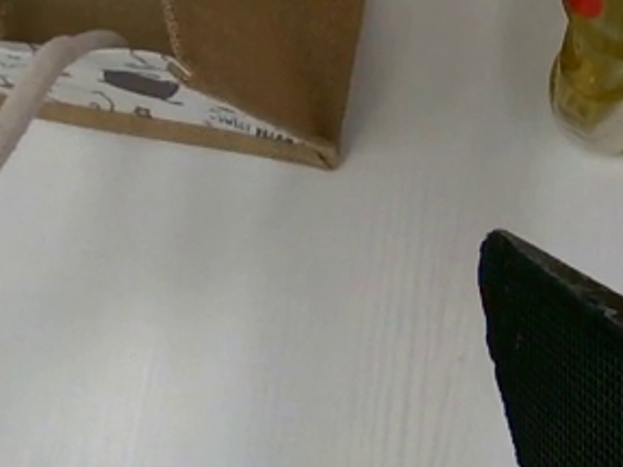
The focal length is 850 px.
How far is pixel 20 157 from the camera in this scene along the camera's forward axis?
0.466m

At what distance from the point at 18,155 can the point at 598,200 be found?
30.2 cm

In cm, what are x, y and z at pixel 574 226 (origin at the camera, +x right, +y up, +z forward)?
(11.1, 0.4, 37.5)

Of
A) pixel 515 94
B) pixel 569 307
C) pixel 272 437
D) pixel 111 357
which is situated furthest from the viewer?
pixel 111 357

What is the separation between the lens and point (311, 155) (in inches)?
15.99

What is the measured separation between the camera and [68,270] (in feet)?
1.485

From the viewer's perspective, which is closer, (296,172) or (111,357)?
(296,172)

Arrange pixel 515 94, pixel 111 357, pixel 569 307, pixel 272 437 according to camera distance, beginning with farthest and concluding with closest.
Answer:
pixel 111 357
pixel 272 437
pixel 515 94
pixel 569 307

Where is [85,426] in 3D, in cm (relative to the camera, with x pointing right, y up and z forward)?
(-11.7, -9.9, 44.6)

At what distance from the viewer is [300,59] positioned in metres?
0.361

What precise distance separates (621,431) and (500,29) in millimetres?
311

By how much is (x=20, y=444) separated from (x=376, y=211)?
0.229m

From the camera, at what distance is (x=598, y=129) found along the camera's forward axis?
282 millimetres

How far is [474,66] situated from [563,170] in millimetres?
61

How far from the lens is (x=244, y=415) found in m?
0.418

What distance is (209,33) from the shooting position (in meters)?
0.286

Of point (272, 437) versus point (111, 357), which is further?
point (111, 357)

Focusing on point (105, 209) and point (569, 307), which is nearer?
point (569, 307)

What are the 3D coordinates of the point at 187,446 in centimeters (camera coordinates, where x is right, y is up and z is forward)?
(-6.1, -10.3, 42.7)

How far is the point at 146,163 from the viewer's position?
44.1cm

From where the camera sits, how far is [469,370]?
387 millimetres

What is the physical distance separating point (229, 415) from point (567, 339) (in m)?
0.322
